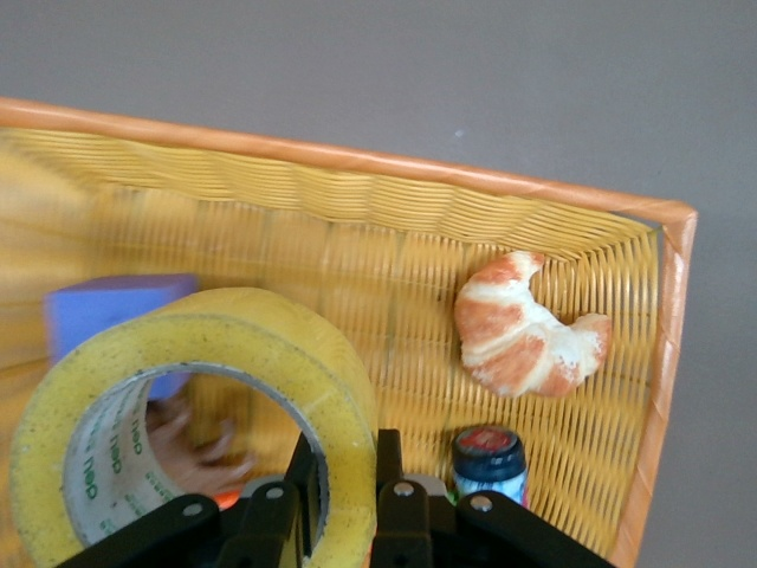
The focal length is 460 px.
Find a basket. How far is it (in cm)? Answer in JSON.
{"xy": [367, 237], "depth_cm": 30.3}
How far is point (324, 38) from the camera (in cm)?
29.3
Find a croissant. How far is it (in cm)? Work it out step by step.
Location: (518, 352)
Opposite edges: (470, 280), (580, 384)
Span in pixels = sqrt((580 - 470)^2 + (384 - 280)^2) = 151 px
Real span: about 9.1 cm
Distance = focal length * real span / span in pixels = 460 * 9.1 / 151 = 27.7 cm
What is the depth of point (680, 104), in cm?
30.8
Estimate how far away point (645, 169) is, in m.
0.312
